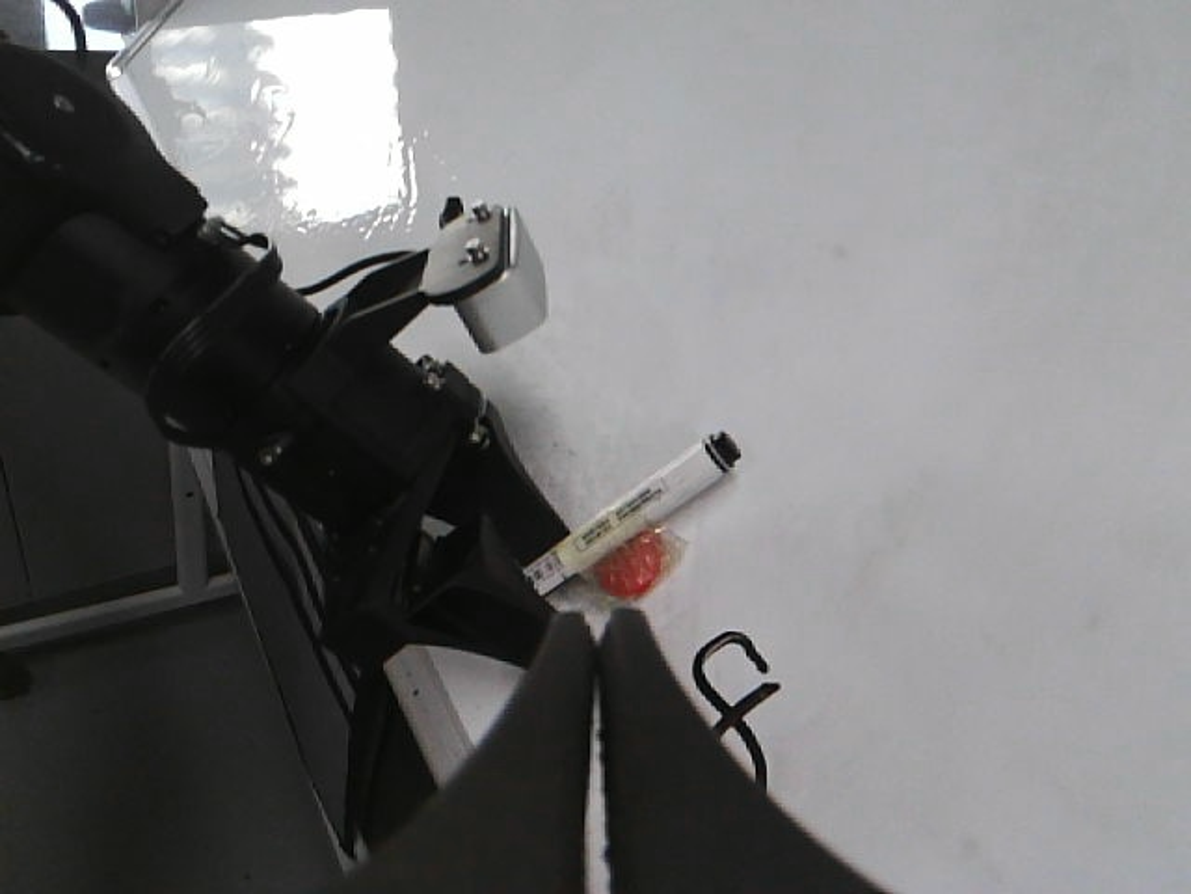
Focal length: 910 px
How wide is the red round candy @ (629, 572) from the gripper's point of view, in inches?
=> 0.8 inches
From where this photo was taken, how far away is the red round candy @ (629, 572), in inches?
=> 13.7 inches
